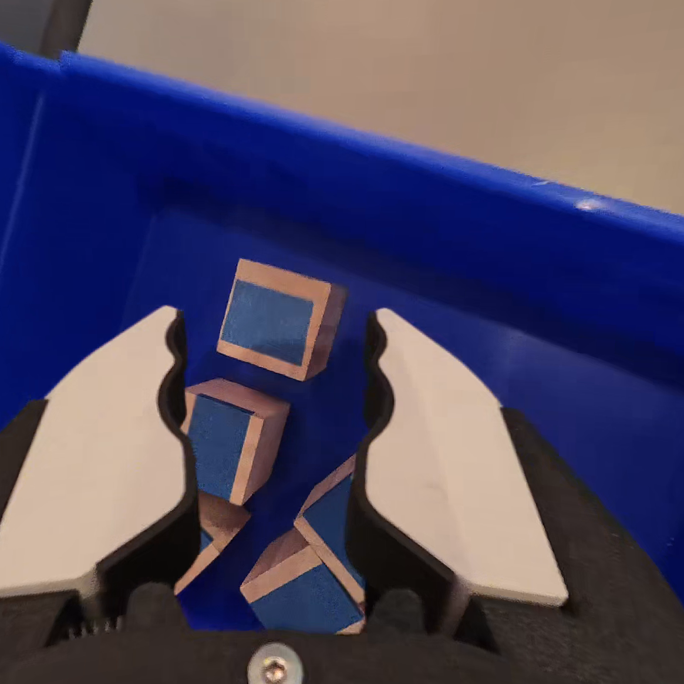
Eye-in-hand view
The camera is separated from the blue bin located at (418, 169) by 11.2 cm.
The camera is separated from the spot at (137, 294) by 23.1 cm.
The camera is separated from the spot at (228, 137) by 13.4 cm.
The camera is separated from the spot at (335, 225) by 20.0 cm.
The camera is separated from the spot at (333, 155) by 12.1 cm.
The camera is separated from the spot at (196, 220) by 22.3 cm.
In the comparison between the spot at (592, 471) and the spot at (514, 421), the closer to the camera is the spot at (514, 421).
